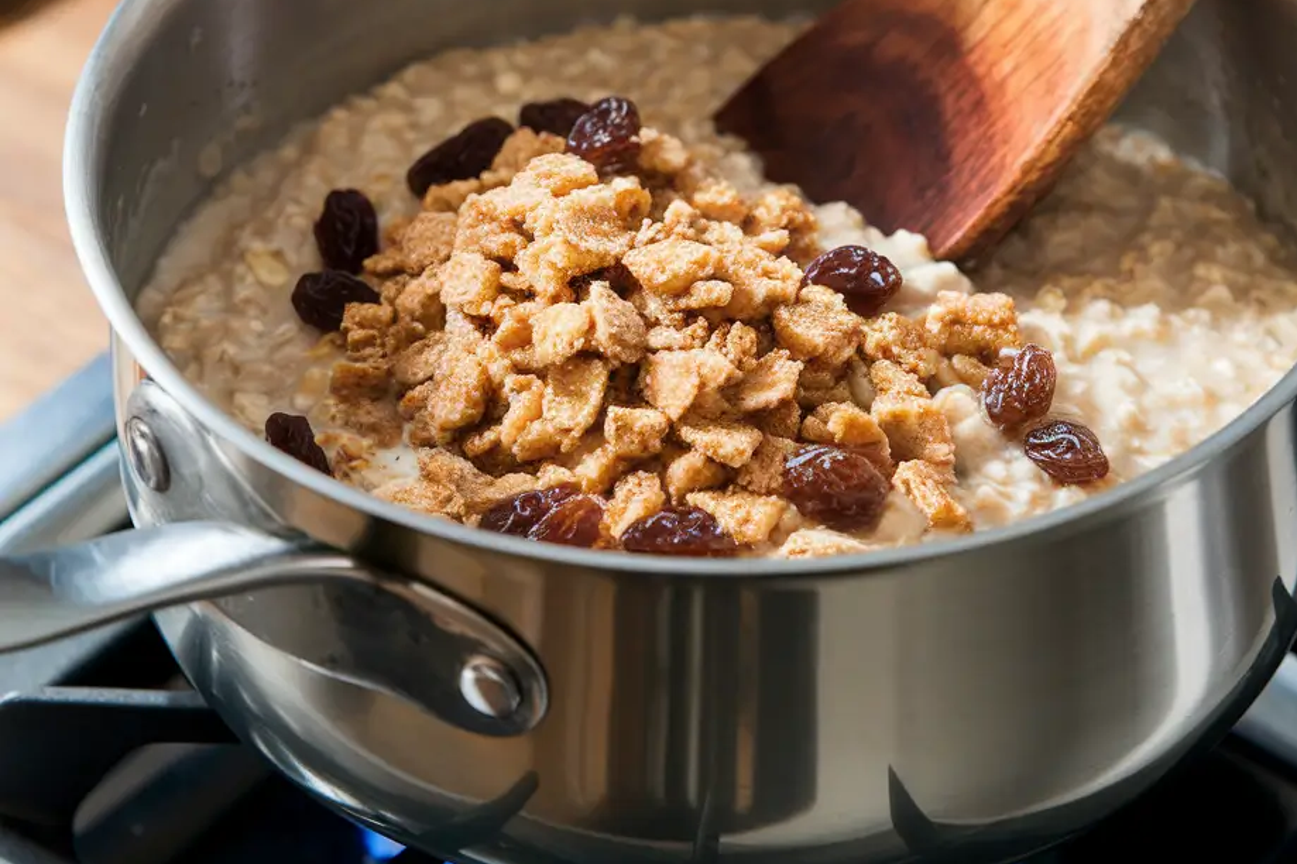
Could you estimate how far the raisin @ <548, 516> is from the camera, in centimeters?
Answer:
38.2
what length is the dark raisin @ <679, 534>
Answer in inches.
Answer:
0.6
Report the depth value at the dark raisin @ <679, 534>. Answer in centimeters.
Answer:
37.9
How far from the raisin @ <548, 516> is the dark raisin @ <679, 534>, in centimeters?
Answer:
1.7
